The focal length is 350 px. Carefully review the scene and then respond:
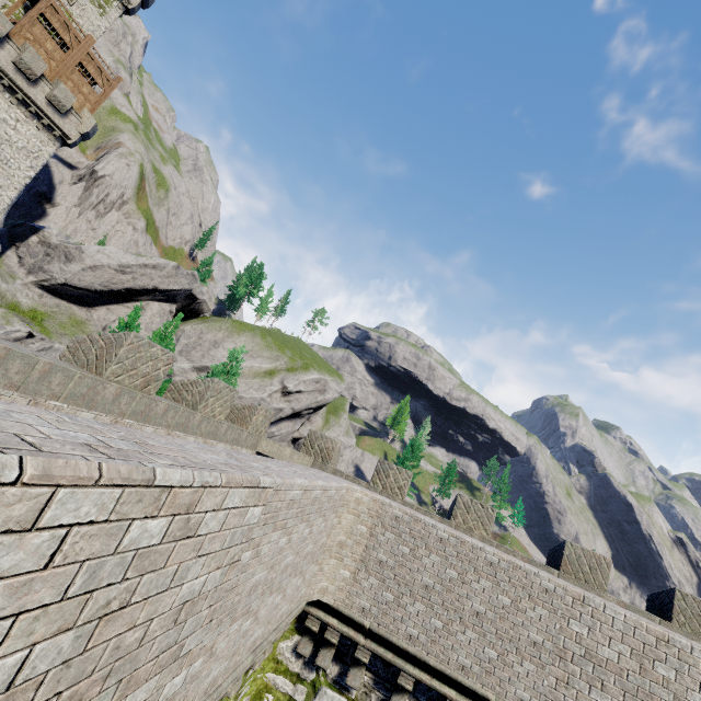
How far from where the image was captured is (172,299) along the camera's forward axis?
44562 millimetres

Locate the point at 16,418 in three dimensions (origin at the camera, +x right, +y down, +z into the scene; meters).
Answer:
(-1.71, 0.35, 1.80)

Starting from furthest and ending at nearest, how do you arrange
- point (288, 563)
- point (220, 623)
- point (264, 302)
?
point (264, 302)
point (288, 563)
point (220, 623)

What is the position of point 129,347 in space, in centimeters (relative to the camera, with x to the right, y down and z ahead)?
(-413, -5, 657)

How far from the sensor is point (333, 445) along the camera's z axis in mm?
13672

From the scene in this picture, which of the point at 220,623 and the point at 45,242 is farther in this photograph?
the point at 45,242

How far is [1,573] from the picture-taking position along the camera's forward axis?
1386 millimetres

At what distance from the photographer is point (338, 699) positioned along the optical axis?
7.78 metres

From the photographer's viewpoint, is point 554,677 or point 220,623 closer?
point 220,623

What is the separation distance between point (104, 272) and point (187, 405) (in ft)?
124

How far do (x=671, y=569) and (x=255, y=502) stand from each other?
352ft

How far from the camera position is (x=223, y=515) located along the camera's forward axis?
9.64 feet

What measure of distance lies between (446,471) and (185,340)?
56125mm

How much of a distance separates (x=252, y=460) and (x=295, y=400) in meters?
45.7

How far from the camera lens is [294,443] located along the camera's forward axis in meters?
58.3

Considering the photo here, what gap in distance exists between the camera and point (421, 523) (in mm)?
8320

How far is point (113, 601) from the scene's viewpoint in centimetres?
203

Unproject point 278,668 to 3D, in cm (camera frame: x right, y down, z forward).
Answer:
(-164, 728, 802)

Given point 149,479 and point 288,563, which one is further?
point 288,563

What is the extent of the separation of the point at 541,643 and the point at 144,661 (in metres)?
8.06

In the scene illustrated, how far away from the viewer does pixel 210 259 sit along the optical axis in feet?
211

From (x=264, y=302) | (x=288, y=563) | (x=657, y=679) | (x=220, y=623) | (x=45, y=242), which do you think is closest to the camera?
(x=220, y=623)

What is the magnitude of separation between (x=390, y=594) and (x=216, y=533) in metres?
6.69
